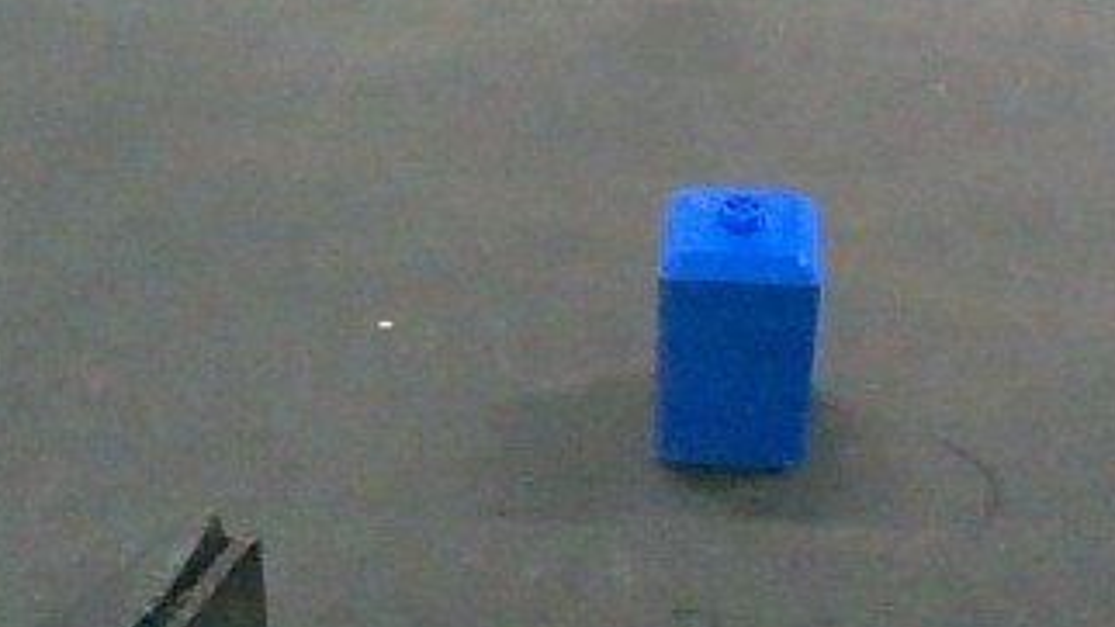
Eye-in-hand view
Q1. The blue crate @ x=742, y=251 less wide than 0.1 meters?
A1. Yes.

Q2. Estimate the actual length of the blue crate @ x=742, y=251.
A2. 0.082 meters.

